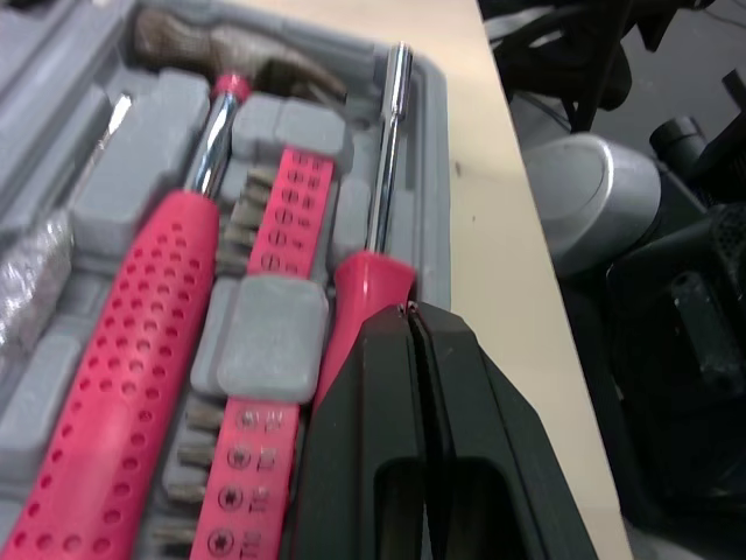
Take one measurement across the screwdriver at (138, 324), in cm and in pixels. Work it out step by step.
Physical span ≈ 2.1 cm
Endpoints: (103, 310), (192, 347)
Apparent span = √((192 - 103)² + (347 - 310)²) = 96 px
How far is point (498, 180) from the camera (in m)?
0.17
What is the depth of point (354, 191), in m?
0.14
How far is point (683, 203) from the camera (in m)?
0.27
